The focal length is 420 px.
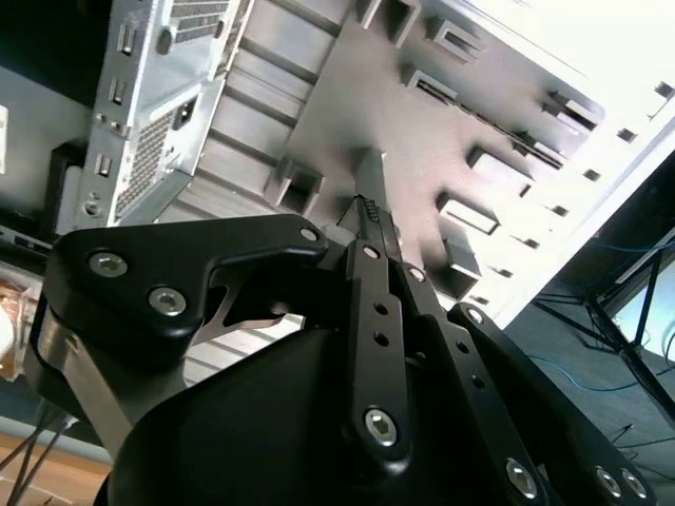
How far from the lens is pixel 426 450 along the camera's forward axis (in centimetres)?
7.4

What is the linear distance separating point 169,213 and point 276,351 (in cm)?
35.6

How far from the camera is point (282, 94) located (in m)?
0.338

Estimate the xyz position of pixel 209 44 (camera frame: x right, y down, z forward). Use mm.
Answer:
(-75, -121, 244)

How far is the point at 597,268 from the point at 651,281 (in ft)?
0.476

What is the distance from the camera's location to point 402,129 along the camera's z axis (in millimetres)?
341

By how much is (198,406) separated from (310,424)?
0.060ft

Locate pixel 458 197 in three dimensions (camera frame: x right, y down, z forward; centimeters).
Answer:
(10.8, -4.6, 36.9)

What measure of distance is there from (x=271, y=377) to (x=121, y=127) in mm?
158

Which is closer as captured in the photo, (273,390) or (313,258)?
(273,390)

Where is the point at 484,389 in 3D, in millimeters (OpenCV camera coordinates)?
(30, 29, 85)

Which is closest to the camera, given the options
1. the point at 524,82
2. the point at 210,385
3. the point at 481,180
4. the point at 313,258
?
the point at 210,385

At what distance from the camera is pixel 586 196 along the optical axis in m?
0.371

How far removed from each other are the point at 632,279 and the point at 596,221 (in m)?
1.058

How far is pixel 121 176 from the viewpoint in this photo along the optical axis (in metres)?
0.201

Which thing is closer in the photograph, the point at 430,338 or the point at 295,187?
the point at 430,338

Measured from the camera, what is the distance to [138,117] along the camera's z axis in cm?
18.9

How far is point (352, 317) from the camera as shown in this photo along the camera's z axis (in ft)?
0.293

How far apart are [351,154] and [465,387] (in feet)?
0.960

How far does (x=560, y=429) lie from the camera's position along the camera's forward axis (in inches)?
3.49

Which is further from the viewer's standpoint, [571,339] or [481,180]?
[571,339]

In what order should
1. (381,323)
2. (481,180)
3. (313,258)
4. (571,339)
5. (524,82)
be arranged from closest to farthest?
1. (381,323)
2. (313,258)
3. (524,82)
4. (481,180)
5. (571,339)

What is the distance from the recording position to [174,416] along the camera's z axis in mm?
60
